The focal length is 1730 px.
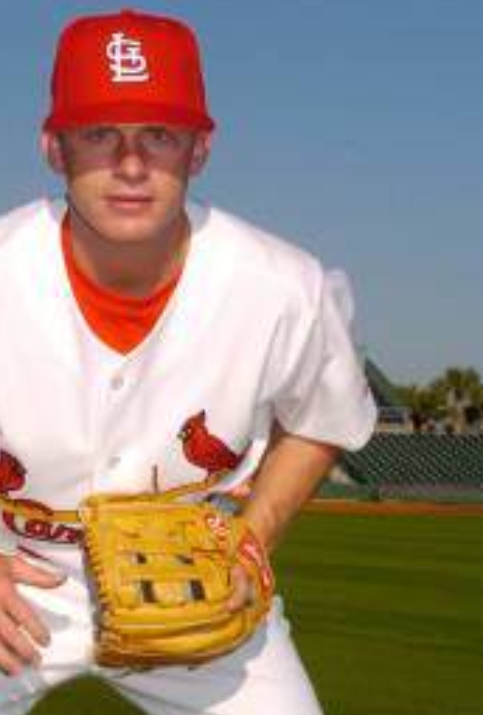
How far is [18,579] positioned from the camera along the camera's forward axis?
325 cm

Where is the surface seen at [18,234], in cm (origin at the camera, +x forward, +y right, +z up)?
(334, -43, 24)

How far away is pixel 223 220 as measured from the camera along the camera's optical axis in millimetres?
3532

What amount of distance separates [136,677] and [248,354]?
70 centimetres

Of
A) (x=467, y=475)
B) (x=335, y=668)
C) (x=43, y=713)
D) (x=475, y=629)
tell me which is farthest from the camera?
(x=467, y=475)

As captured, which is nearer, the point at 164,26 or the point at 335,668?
the point at 164,26

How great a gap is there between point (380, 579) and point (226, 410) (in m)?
16.0

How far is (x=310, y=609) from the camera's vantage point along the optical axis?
1517 centimetres

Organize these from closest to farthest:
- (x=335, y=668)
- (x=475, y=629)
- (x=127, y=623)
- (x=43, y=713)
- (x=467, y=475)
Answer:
(x=127, y=623)
(x=43, y=713)
(x=335, y=668)
(x=475, y=629)
(x=467, y=475)

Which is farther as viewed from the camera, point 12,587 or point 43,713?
point 43,713

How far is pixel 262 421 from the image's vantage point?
3.64 meters

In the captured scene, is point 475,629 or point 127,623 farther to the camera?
point 475,629

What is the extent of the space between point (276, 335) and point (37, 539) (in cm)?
63

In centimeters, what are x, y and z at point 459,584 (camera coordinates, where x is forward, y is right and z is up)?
(1877, 235, -245)

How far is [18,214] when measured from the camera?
3.45 meters

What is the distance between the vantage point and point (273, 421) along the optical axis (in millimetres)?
3728

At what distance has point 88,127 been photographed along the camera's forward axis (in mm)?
3288

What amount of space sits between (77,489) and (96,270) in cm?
44

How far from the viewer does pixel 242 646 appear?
3.43 m

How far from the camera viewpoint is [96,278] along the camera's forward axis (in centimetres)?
334

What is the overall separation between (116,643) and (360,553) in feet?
68.0

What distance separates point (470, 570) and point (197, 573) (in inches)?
721

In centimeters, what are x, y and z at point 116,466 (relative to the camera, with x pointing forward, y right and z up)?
(338, -24, -21)
